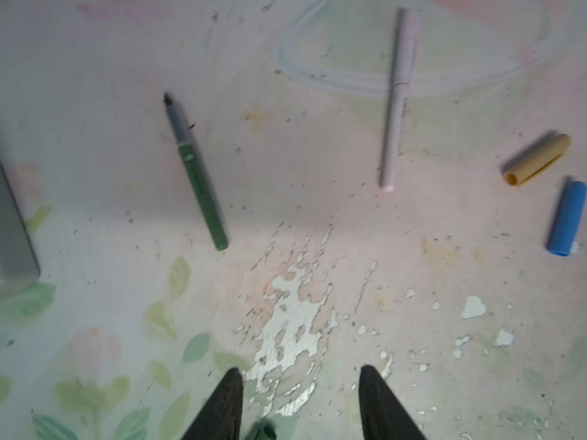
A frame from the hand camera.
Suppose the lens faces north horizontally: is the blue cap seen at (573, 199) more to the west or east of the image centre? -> east
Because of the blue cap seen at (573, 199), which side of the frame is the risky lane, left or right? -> right
